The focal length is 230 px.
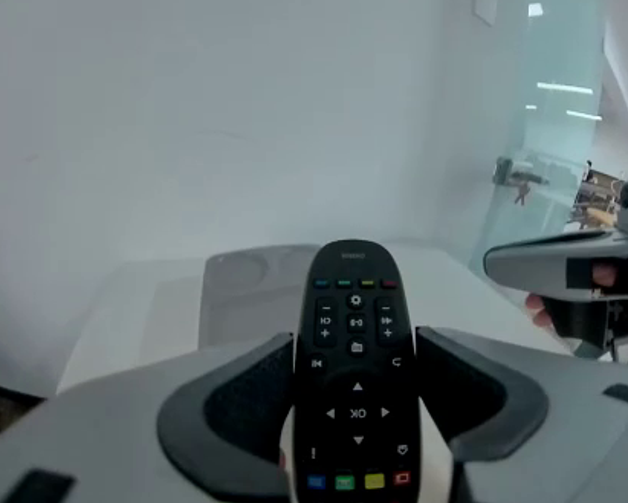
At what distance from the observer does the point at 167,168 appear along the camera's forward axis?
39.5 centimetres

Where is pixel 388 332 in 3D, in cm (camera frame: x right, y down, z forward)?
(3.6, 4.1, 10.8)

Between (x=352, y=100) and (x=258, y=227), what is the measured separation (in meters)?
0.332

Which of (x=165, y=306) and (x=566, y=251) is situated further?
(x=165, y=306)

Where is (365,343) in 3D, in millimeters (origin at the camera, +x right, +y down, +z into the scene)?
(24, 45, 107)

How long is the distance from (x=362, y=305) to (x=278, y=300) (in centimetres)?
19.8

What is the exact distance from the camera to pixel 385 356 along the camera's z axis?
10.4cm

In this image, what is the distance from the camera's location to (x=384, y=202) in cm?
54.4

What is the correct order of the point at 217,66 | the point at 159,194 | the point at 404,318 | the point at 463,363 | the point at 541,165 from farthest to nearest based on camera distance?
1. the point at 541,165
2. the point at 159,194
3. the point at 217,66
4. the point at 404,318
5. the point at 463,363

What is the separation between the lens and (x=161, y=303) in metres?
0.388

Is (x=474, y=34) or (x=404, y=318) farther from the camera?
(x=474, y=34)

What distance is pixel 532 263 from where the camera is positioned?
110 millimetres

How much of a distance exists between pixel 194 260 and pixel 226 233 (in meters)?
0.096

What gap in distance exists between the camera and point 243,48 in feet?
1.019

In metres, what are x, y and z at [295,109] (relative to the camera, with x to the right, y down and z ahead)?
(-0.042, -0.266, 0.390)

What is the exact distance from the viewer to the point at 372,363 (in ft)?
0.341

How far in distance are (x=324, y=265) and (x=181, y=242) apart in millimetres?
459

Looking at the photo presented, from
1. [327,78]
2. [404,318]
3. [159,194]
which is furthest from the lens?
[159,194]

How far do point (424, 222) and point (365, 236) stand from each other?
0.613 ft

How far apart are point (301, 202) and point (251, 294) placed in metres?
0.257

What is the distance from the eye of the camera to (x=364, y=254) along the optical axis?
124 millimetres

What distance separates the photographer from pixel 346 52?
343 mm

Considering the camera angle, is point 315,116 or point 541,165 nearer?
point 315,116
